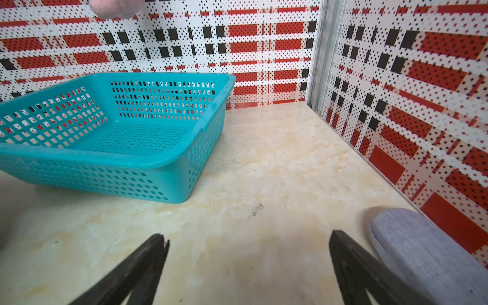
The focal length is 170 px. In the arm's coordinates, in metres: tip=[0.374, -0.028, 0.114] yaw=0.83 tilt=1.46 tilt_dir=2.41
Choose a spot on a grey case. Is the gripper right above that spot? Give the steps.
Grey case: pixel (422, 250)
Going straight down, the gripper lands: below the picture
Gap right in the picture ≈ 0.154 m
Gap up in the picture ≈ 0.031 m
Picture right, in the arm's axes = (cos(yaw), sin(yaw)) = (cos(0.83), sin(0.83)) = (0.675, 0.738)
Picture up, in the arm's axes = (-sin(yaw), cos(yaw)) = (-0.738, 0.675)
Move = gap right × picture right + gap up × picture up = 0.154 × (0.675, 0.738) + 0.031 × (-0.738, 0.675) = (0.081, 0.135) m
Target = tip + move = (0.374, -0.028) + (0.081, 0.135) = (0.455, 0.107) m
Distance to move = √(0.081² + 0.135²) = 0.157 m
Lined up (within 0.02 m)? 0.157 ≥ 0.02, so no
